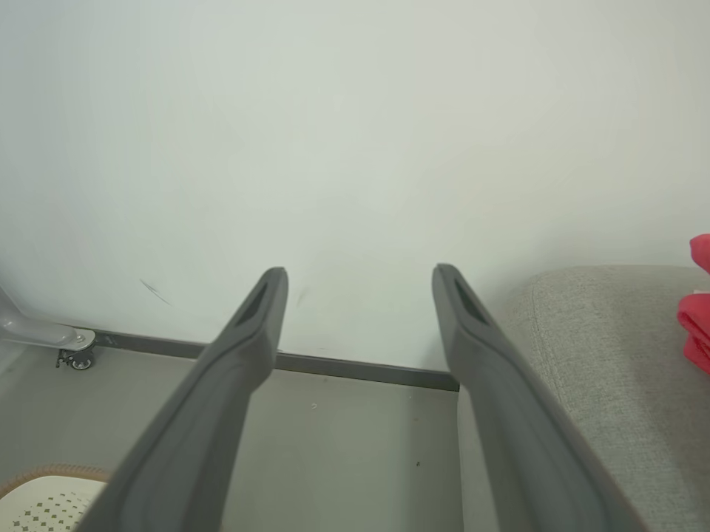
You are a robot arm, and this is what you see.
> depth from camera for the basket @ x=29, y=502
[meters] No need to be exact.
It's about 0.39 meters away.
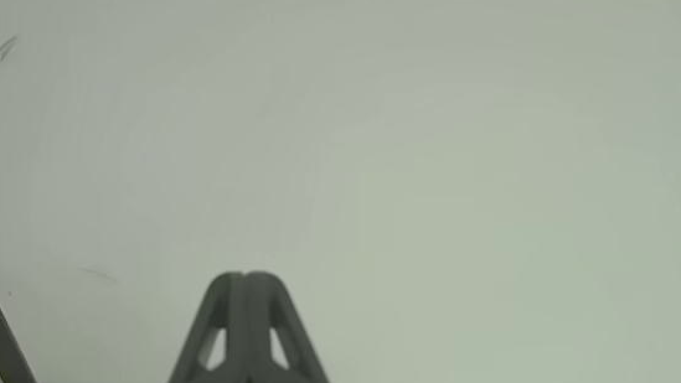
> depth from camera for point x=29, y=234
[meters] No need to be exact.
It's about 0.64 meters away.
